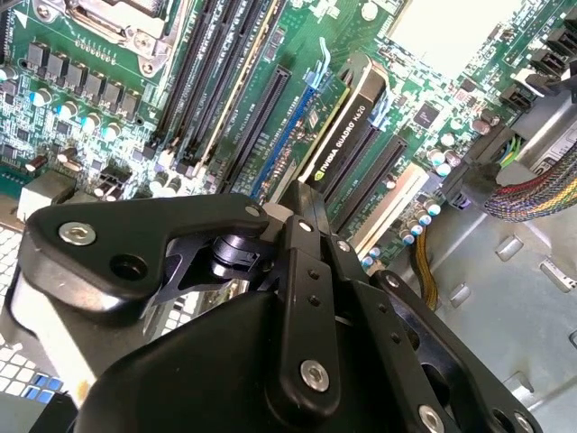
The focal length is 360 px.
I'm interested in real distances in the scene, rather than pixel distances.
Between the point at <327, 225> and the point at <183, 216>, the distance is 6 cm.
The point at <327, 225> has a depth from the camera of 14 cm.
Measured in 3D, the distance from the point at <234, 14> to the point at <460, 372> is 19 cm.
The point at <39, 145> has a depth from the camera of 22 cm.
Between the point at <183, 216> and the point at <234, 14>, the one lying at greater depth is the point at <234, 14>.
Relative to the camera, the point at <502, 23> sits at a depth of 19 cm.
